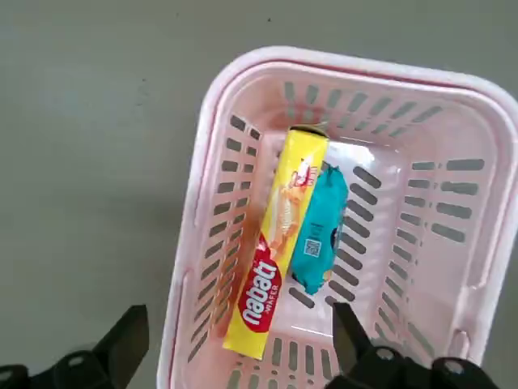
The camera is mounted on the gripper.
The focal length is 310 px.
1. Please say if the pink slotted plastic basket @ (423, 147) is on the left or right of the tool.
right
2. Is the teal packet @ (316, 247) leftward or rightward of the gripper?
right
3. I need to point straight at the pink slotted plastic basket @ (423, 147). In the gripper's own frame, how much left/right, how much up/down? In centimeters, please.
15.4 to the right, then 8.3 up
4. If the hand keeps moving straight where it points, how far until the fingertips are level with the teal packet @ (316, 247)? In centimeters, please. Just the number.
14.2
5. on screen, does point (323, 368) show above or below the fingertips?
below
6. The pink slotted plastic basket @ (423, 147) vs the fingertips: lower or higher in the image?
higher
